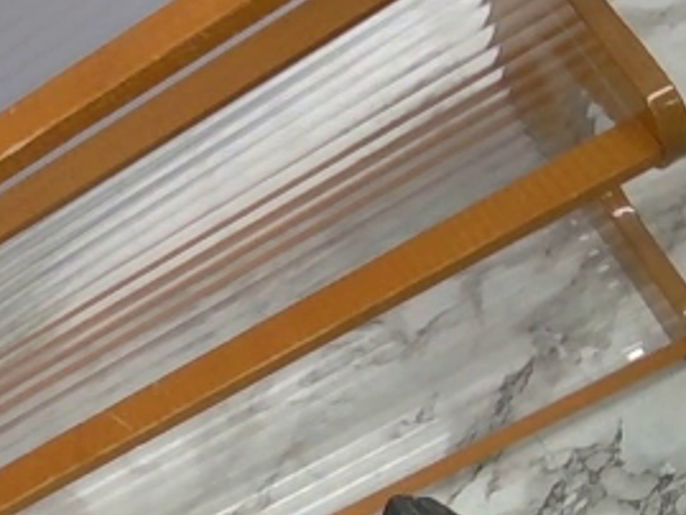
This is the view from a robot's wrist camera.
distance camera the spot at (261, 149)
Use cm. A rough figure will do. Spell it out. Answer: sixty-two centimetres
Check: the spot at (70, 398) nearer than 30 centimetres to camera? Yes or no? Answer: no
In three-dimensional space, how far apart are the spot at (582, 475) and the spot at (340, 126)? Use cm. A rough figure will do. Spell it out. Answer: twenty-four centimetres
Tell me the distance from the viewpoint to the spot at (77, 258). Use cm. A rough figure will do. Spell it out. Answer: sixty-two centimetres
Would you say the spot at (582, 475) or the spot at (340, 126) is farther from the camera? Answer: the spot at (340, 126)
